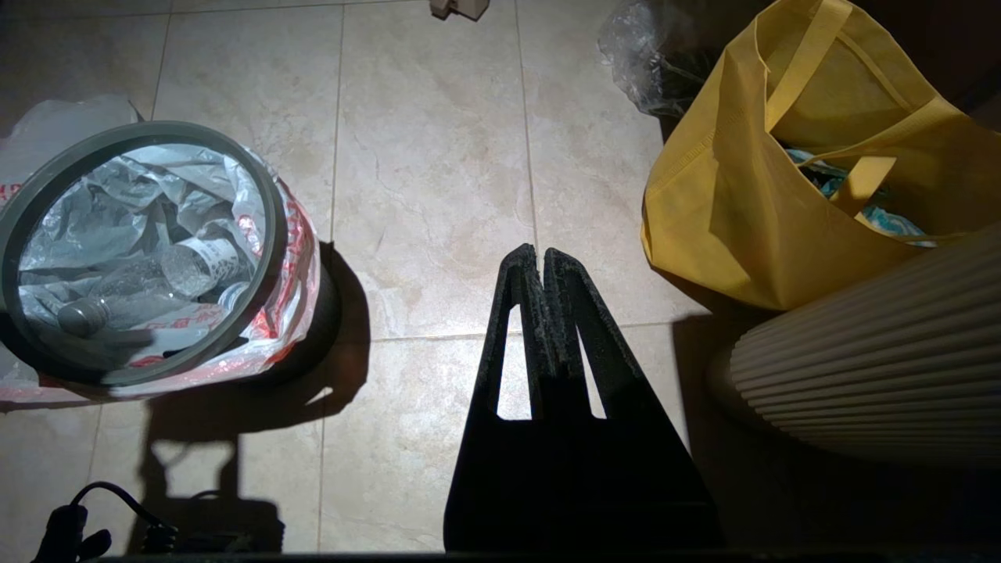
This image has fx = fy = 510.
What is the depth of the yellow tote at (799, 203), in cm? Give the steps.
Actual size: about 28.7 cm
Opposite edges: (719, 291), (919, 72)
Size in the image = sqrt((919 - 719)^2 + (291 - 72)^2) = 297 px
Depth = focal length * actual size / size in the image = 510 * 28.7 / 297 = 49.3 cm
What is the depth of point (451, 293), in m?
0.723
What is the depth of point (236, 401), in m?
0.682
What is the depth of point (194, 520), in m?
0.641
